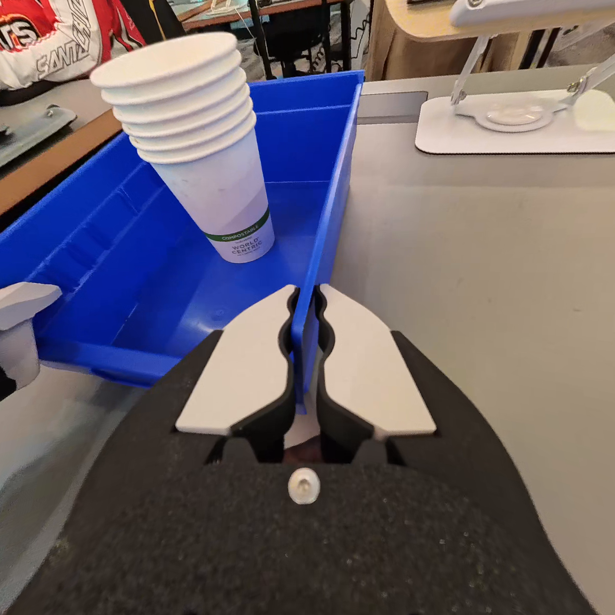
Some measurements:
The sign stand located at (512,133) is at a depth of 32.1 centimetres.
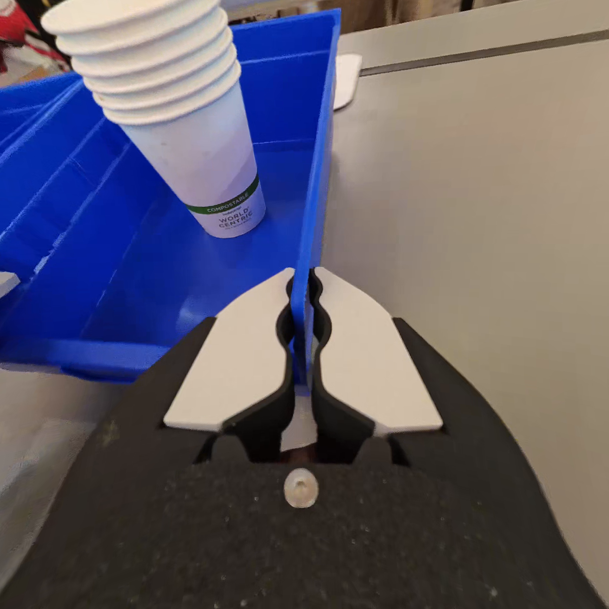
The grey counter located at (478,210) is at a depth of 22.3 centimetres.
